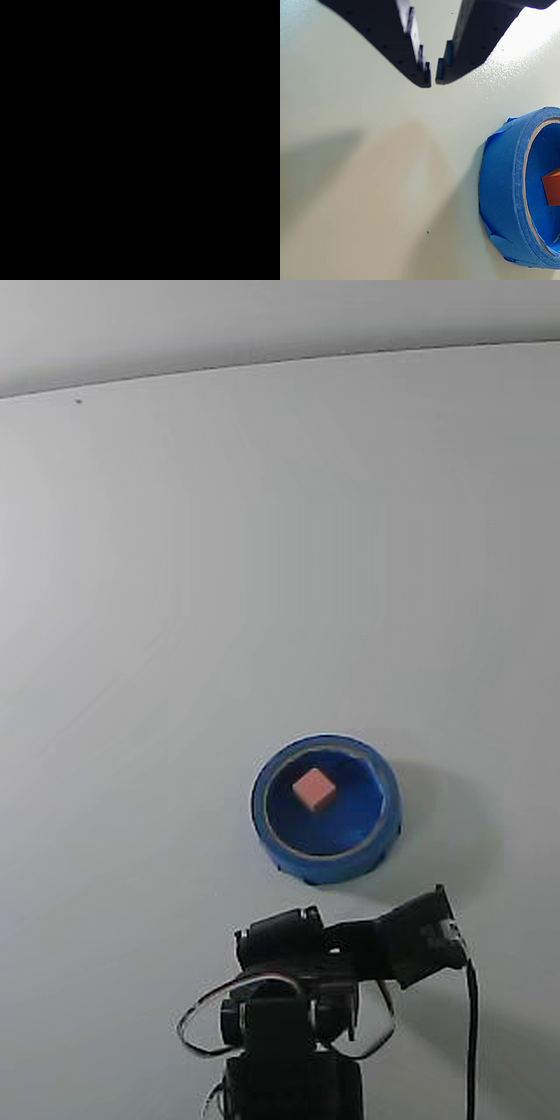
Input: How far does the round blue bin at 504,181 lie from the point of view of this shot?
Output: 16.0 centimeters
Input: How far from the camera would you say pixel 395,249 is?
Output: 14.6 centimeters
Input: I want to know how far pixel 367,248 is from the camera.
Output: 14.1 centimeters
